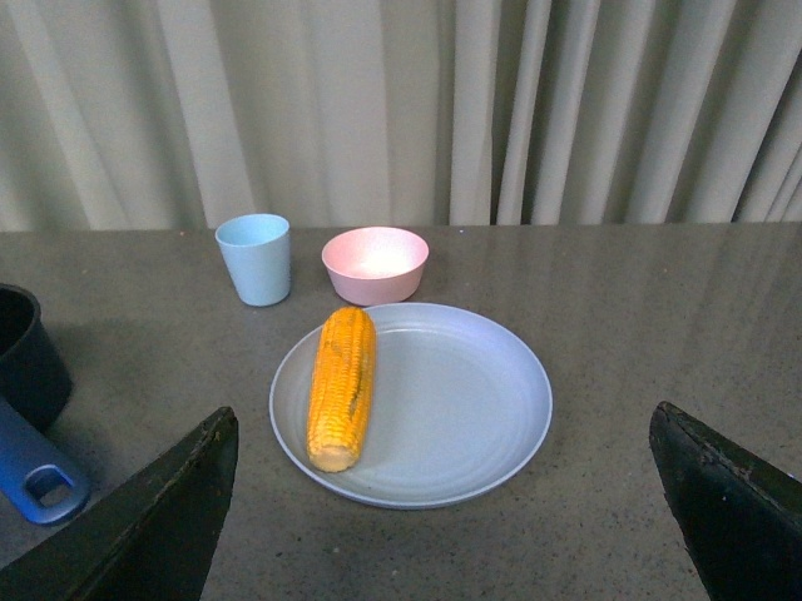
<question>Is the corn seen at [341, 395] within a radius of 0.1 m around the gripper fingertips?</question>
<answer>Nope</answer>
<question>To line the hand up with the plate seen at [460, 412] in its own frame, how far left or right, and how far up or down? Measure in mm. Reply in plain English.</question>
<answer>To line the gripper up with the plate seen at [460, 412] in its own frame, it should move 39 mm to the right and 208 mm down.</answer>
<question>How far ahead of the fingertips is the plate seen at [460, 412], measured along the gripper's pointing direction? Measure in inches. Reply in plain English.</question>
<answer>The approach-axis offset between the TCP and the plate seen at [460, 412] is 9.2 in.</answer>
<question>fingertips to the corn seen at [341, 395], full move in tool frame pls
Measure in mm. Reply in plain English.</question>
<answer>The hand-frame displacement from the fingertips to the corn seen at [341, 395] is 53 mm to the left, 171 mm down and 209 mm forward.</answer>
